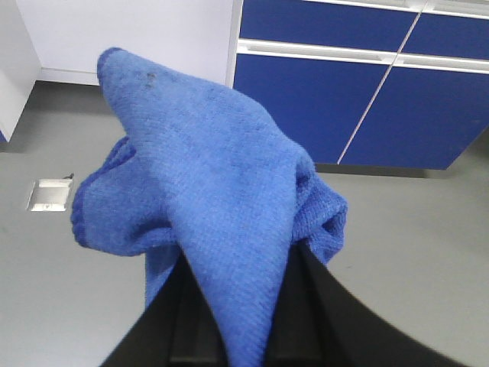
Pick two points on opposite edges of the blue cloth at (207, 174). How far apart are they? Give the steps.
Actual size ~ 6.6 cm
Opposite edges: (147, 255), (259, 104)
Size in pixels = sqrt((259 - 147)**2 + (255 - 104)**2) = 188 px
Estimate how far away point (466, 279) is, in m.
1.234
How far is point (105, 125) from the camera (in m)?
1.432
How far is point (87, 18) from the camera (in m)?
1.267
